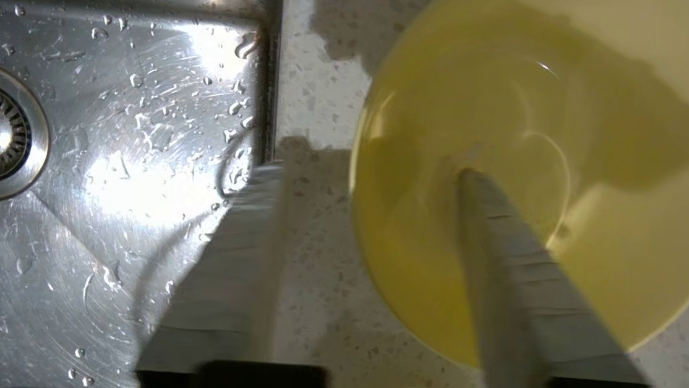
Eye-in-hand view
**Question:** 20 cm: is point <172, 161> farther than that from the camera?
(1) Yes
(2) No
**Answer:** 1

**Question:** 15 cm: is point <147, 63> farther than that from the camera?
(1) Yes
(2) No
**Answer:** 1

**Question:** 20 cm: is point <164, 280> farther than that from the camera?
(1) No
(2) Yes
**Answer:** 2

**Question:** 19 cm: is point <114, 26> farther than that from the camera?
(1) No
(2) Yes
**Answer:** 2

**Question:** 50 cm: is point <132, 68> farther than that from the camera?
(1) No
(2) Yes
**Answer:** 1

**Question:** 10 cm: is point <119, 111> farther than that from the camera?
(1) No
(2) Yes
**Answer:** 2

